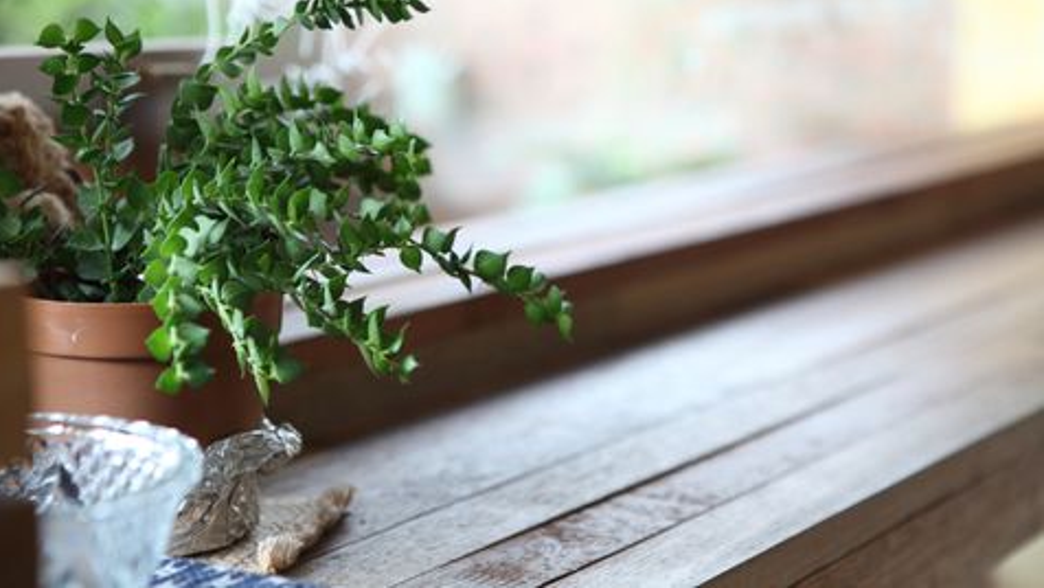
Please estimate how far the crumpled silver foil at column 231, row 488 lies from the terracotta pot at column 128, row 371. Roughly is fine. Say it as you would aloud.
Nine centimetres.

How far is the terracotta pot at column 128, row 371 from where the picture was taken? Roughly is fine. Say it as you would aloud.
One hundred five centimetres.

